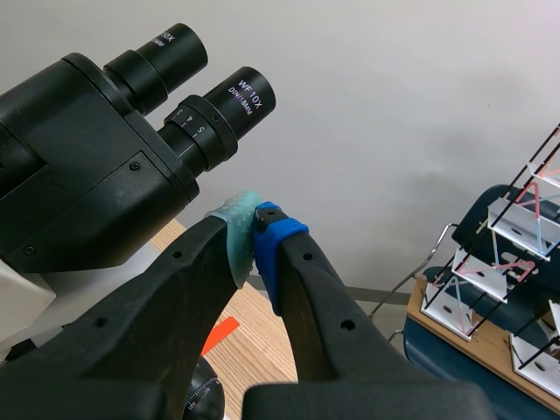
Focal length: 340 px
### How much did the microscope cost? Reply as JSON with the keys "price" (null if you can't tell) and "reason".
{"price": null, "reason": "The price can't be told from the photo."}

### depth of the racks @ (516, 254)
Approx. 1055 millimeters.

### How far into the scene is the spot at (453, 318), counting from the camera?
Approx. 1047 millimeters.

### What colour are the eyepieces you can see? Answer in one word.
Black

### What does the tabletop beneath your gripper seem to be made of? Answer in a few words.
Wood or wood-look laminate

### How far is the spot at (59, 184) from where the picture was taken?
Approx. 127 millimeters.

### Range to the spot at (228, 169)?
Approx. 1146 millimeters.

